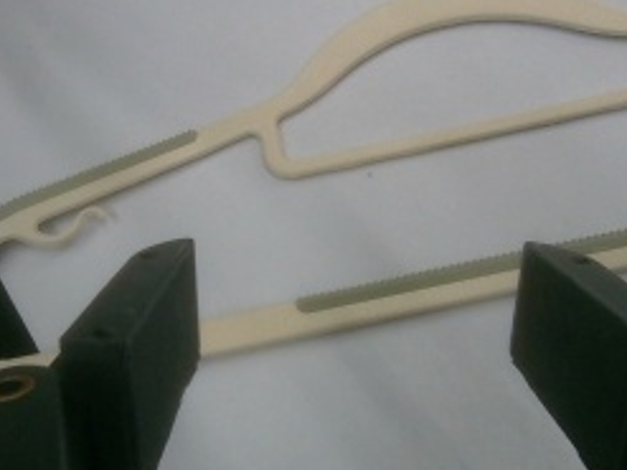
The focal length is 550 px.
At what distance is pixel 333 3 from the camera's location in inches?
9.18

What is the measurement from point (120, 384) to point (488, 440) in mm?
127

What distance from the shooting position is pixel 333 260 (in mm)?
188

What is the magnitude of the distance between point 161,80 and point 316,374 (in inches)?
5.40

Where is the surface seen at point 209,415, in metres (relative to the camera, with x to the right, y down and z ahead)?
(-0.033, 0.057, 0.173)

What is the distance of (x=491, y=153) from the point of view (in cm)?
19.7

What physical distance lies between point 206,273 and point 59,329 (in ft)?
0.178

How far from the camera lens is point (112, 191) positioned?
0.678 feet

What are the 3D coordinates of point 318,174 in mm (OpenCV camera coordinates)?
(2, -22, 202)

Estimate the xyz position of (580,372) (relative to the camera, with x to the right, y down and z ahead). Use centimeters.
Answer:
(4.0, 2.0, 8.2)

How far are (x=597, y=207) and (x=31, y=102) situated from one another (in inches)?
8.83

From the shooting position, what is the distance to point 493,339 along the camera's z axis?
0.172 meters

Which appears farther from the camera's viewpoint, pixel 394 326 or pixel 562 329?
pixel 394 326

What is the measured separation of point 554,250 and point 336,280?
0.316ft

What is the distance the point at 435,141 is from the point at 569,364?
12.7 centimetres

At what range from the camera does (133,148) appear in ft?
0.709

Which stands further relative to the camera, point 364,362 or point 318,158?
point 318,158

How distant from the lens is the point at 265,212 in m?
0.198

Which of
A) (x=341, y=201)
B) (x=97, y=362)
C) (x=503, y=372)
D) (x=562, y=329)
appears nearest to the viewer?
(x=97, y=362)

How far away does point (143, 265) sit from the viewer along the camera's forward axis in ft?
0.303

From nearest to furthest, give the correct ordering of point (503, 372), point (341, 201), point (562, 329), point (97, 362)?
point (97, 362), point (562, 329), point (503, 372), point (341, 201)

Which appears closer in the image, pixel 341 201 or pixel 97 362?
pixel 97 362

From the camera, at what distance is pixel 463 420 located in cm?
16.4
